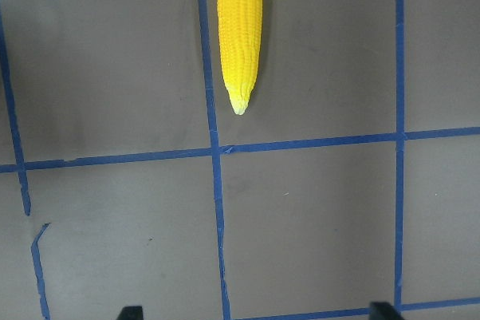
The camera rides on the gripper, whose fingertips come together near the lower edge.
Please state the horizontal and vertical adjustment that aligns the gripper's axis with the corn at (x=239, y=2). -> Left 0.0cm and up 21.9cm
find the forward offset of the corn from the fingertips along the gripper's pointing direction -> 25.5cm
